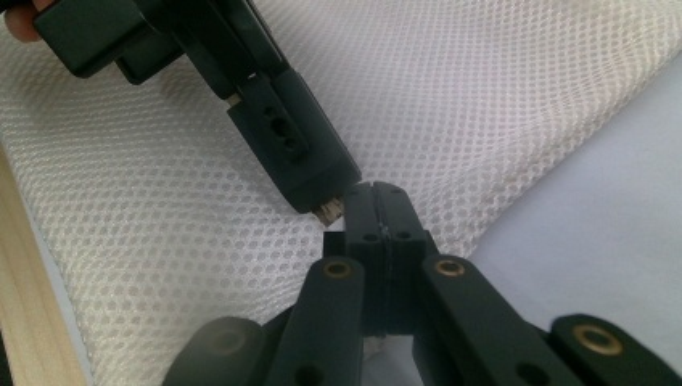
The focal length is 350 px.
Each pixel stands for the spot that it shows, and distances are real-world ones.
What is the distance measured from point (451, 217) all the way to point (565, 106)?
69 mm

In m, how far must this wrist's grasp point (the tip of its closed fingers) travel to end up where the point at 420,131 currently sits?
0.04

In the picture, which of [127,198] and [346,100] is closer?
[127,198]

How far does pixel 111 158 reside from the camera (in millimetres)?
120

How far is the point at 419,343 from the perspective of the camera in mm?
75

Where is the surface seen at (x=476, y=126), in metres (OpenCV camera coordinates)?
(0.049, -0.024, 0.126)

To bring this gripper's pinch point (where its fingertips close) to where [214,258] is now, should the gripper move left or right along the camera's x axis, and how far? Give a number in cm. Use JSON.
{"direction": "left", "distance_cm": 4.3}

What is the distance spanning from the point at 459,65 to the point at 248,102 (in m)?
0.11

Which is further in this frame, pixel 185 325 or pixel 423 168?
pixel 423 168

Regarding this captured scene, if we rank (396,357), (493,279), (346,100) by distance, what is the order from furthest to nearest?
(346,100) → (493,279) → (396,357)

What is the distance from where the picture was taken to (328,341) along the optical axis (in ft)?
0.17

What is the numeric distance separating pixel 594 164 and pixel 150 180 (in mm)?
154

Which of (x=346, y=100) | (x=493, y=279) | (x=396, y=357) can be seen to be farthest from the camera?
(x=346, y=100)

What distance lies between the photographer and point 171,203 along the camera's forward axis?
10.2 centimetres

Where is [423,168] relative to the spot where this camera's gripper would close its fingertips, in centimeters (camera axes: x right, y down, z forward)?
(1.8, -1.4, 0.1)

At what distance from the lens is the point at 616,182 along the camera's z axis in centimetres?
12.9

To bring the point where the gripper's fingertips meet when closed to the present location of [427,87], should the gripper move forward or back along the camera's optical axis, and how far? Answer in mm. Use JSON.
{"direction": "forward", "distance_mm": 35}

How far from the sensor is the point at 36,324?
12.6 centimetres

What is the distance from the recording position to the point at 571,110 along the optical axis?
0.400 ft

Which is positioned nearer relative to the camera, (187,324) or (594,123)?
(187,324)

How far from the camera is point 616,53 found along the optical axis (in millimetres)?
143

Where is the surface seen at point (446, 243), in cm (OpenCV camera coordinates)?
(2.8, 1.4, 9.2)

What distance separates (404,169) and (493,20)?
118 millimetres

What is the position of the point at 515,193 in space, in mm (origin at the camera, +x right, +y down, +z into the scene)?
(52, 0, 103)

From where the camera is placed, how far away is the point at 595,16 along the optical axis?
0.16 m

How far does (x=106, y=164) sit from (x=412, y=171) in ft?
0.33

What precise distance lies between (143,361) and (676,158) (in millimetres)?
191
